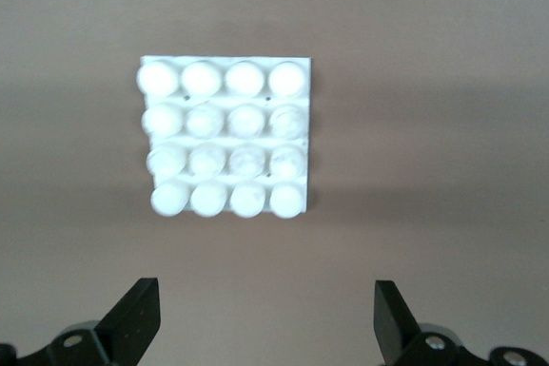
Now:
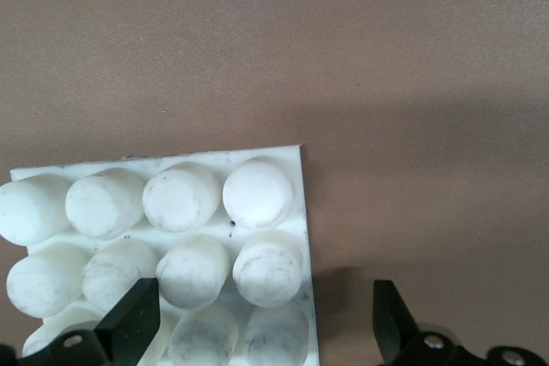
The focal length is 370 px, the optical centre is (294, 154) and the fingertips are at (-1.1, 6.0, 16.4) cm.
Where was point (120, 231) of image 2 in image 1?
[207, 96]
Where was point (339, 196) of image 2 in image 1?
[328, 89]
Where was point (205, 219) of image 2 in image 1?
[256, 92]
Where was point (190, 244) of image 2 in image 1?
[246, 106]
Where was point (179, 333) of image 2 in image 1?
[237, 152]
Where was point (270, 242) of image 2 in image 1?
[291, 106]
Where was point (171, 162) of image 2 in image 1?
[238, 59]
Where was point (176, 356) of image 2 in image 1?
[234, 165]
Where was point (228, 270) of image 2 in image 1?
[266, 121]
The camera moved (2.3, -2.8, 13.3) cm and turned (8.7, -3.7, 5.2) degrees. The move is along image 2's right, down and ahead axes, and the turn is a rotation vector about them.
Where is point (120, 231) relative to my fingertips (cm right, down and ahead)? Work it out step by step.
In image 1: (207, 96)
Lens distortion: small
Without the rotation = (207, 96) rotated by (-8.7, 3.7, -5.2) degrees = (230, 160)
Parallax in x = 230 - 120 = 110 px
Pixels from centre = 230 - 294 = -64 px
Depth = (focal length · move right - pixels from centre · move ahead) / parallax = (370 · 2.3 - (-64) · 13.3) / 110 = (851 - (-851.2)) / 110 = 1702.2 / 110 = 15.5 cm
Right of the camera = (x - centre x) · depth / focal length = (120 - 294) · 15.5 / 370 = -7.3 cm
Down from the camera = (y - centre y) · depth / focal length = (231 - 154) · 15.5 / 370 = 3.2 cm
Offset = (right, down, depth) - fingertips = (-7.3, 3.2, 15.5) - (-1.1, 6.0, 16.4) = (-6.2, -2.8, -0.9) cm
Is that point where the fingertips would close? no
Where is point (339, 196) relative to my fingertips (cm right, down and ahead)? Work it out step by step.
In image 1: (328, 89)
Lens distortion: small
Without the rotation = (328, 89) rotated by (-8.7, 3.7, -5.2) degrees = (348, 142)
Parallax in y = 142 - 196 = -54 px
Pixels from centre = 142 - 154 = -12 px
Depth = (focal length · move down - pixels from centre · move ahead) / parallax = (370 · (-2.8) - (-12) · 13.3) / (-54) = (-1036 - (-159.6)) / (-54) = -876.4 / (-54) = 16.2 cm
Right of the camera = (x - centre x) · depth / focal length = (339 - 294) · 16.2 / 370 = 2.0 cm
Down from the camera = (y - centre y) · depth / focal length = (196 - 154) · 16.2 / 370 = 1.8 cm
Offset = (right, down, depth) - fingertips = (2.0, 1.8, 16.2) - (-1.1, 6.0, 16.4) = (3.1, -4.2, -0.2) cm
Is that point where the fingertips would close? no
